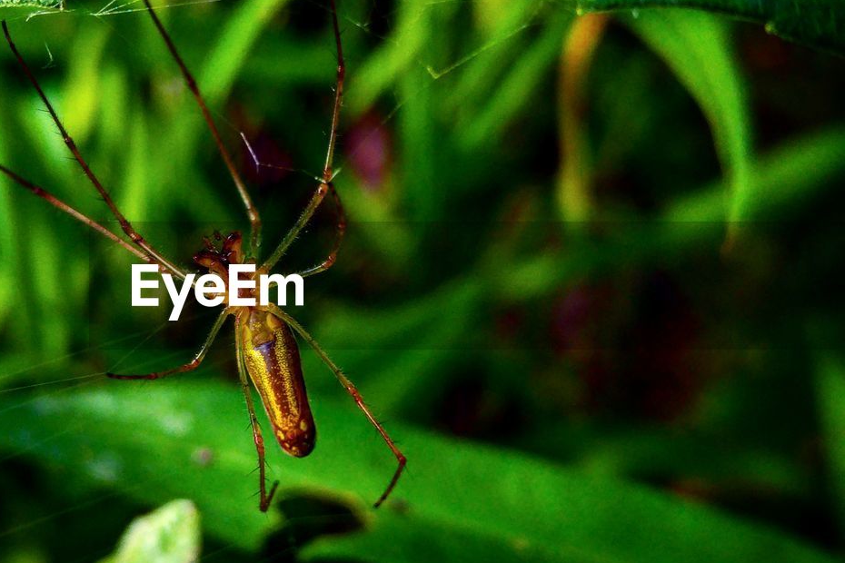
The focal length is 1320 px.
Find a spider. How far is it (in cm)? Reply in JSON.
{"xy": [220, 252], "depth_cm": 6.0}
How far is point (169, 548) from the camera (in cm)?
5.2
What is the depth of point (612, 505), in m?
0.062
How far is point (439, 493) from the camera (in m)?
0.061
